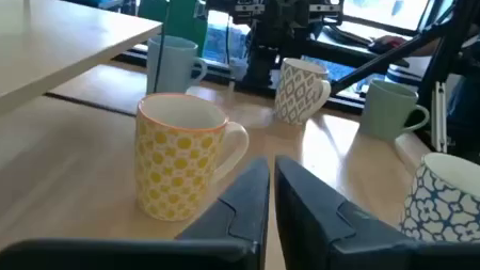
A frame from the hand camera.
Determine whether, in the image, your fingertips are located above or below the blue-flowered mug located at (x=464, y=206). Above
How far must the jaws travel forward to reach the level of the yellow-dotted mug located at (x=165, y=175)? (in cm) 17.6 centimeters
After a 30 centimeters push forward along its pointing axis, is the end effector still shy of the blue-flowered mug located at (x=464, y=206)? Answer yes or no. No
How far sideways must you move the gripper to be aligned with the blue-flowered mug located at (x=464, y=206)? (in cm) Right by 19.1 centimeters
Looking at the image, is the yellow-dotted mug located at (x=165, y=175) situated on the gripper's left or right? Left
